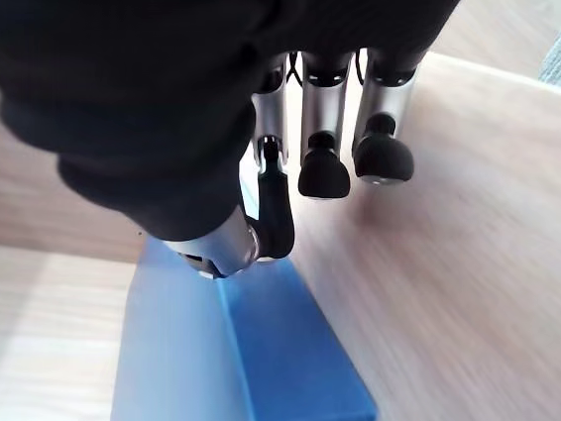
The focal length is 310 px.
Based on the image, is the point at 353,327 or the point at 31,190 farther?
the point at 31,190

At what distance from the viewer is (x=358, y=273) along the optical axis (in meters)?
0.12

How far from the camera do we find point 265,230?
0.12 meters

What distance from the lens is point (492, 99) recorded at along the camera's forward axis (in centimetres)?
9.8

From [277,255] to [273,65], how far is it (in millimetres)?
69

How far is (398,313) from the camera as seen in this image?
0.318 ft

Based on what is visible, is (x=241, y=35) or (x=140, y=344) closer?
(x=241, y=35)

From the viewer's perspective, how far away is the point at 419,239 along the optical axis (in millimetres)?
100

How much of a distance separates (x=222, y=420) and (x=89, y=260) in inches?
14.36

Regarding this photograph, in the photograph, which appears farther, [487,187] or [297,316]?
[297,316]

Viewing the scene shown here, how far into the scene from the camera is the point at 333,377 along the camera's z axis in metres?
0.10

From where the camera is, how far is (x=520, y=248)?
0.08 metres

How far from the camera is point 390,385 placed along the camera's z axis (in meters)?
0.09

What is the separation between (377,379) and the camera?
0.311 feet

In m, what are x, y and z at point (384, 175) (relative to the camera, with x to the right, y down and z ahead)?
(0.034, -0.011, 0.109)

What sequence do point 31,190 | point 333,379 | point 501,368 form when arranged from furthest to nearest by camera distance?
point 31,190
point 333,379
point 501,368

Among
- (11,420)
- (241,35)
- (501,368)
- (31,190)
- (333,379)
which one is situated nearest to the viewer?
(241,35)

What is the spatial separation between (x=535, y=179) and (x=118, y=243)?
405mm

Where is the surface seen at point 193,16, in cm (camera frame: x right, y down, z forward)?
(-1.2, -2.7, 4.5)

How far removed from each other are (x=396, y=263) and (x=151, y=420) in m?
0.15

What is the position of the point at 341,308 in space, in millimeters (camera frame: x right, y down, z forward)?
(23, 37, 116)

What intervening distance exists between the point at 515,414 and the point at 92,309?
371mm

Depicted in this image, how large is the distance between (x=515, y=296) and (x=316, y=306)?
66 mm
